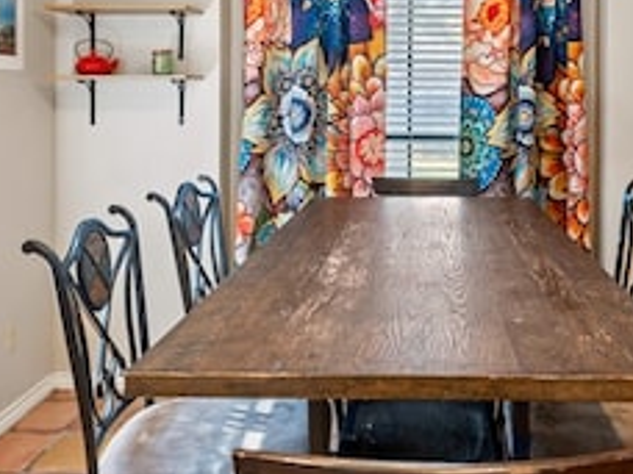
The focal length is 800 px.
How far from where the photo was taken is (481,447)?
1967 mm

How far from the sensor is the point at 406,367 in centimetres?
128

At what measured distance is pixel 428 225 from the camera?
2435mm

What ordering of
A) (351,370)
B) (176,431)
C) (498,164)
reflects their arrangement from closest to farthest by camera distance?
(351,370)
(176,431)
(498,164)

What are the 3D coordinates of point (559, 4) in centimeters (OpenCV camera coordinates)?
(106, -101, 329)

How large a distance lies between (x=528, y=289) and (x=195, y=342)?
703 mm

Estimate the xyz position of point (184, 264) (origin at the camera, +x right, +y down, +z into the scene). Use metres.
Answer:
(-0.37, 0.06, 2.40)

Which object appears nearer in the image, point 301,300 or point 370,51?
point 301,300

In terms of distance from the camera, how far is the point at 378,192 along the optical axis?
3.36m

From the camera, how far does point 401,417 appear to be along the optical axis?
2.18 metres

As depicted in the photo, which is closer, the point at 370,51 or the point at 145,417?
the point at 145,417

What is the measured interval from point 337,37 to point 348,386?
2.40m

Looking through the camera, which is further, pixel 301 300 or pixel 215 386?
pixel 301 300

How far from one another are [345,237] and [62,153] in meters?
1.77

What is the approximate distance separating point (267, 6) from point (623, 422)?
2278 mm

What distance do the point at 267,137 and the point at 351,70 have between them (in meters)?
0.46

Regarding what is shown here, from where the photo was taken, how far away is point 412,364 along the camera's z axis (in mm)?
1293

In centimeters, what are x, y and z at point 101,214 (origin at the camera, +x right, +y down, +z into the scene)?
(-91, -12, 361)

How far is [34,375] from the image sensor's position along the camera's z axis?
3616 mm

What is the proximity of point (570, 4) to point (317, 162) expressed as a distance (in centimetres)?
130

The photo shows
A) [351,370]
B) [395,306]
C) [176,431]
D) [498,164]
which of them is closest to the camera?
[351,370]

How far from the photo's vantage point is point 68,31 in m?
3.49

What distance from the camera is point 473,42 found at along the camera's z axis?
3.35 m
